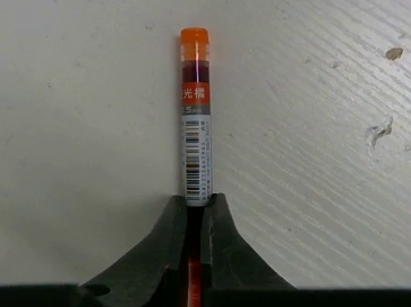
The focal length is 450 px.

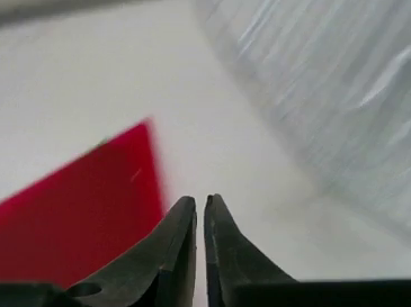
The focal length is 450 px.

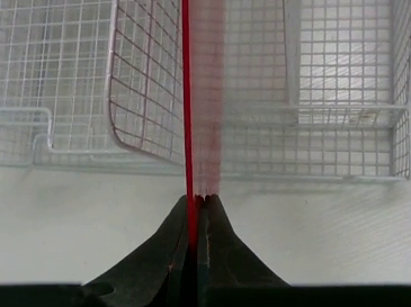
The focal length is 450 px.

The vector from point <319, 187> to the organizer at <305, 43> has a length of 15 centimetres.
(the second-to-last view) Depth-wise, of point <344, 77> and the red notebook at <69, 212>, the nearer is point <344, 77>.
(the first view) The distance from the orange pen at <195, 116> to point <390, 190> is 7 centimetres.
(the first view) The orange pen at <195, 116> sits 15 centimetres from the camera.
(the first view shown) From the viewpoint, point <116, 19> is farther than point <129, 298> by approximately 8 centimetres.
